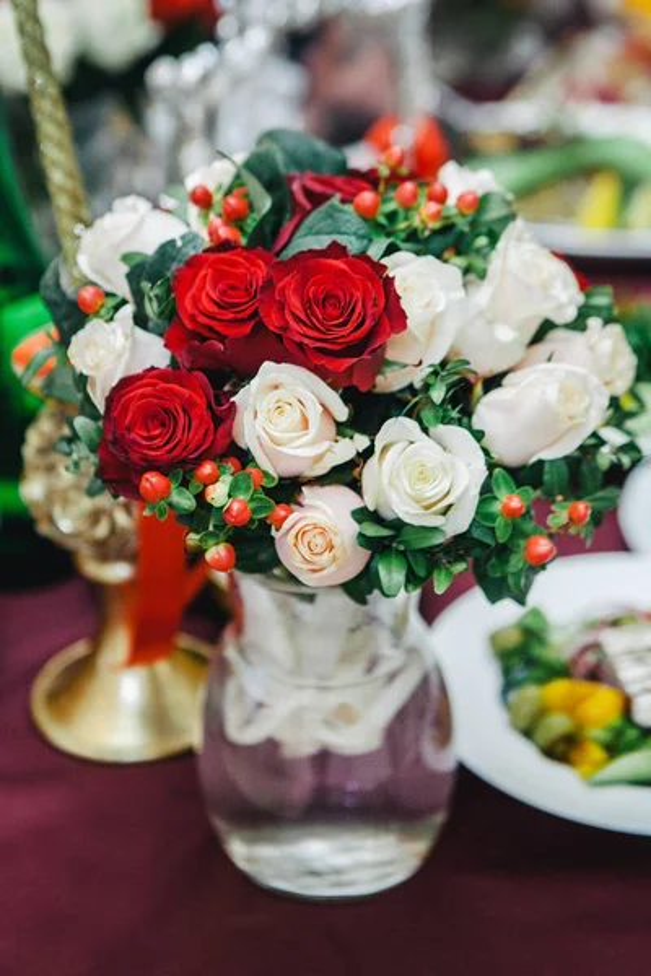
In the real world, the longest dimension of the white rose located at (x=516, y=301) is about 6.0 centimeters.
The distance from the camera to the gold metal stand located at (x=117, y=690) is 96.1 centimeters.
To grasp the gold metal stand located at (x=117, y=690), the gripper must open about 9.8 centimeters.
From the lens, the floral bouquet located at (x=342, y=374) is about 73.2 centimeters away.
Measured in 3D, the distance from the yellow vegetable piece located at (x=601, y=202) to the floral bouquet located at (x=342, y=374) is 97.3 centimeters.
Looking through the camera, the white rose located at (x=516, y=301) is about 76.1 centimeters away.
